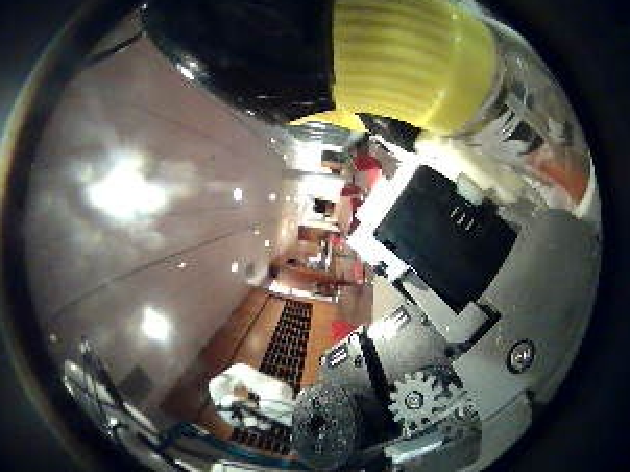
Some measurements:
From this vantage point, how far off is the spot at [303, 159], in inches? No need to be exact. Depth: 219in.
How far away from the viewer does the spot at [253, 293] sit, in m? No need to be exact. The spot at [253, 293] sits about 4.44m away.
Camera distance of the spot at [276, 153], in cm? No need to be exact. About 414cm from the camera.
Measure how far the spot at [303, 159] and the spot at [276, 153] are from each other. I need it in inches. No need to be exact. Looks like 65in.
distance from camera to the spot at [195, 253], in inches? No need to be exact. Estimated at 87in.
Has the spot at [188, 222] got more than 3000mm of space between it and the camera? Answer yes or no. No.
